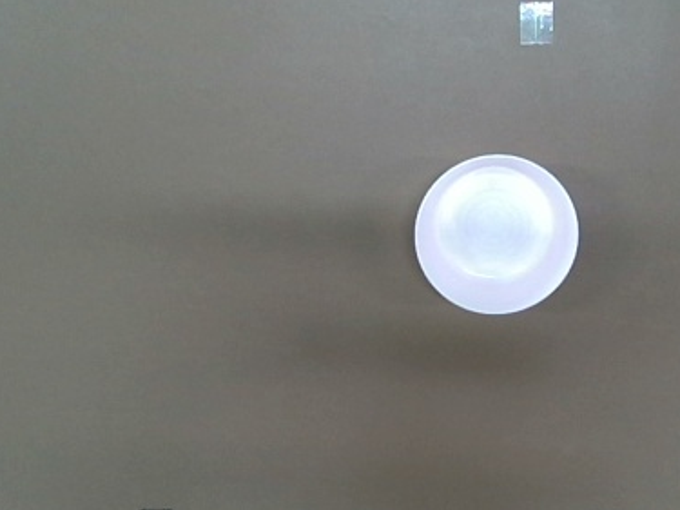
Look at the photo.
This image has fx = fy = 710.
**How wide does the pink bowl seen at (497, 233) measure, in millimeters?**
It's about 127mm across.

